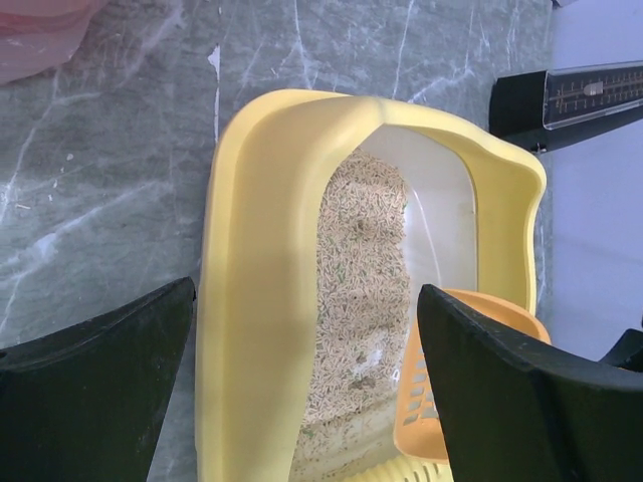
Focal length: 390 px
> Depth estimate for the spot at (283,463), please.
0.210 m
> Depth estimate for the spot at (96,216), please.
0.267 m
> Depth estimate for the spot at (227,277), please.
0.232 m
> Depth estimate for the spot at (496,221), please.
0.366 m
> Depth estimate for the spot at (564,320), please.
0.690 m
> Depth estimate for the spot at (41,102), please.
0.249 m
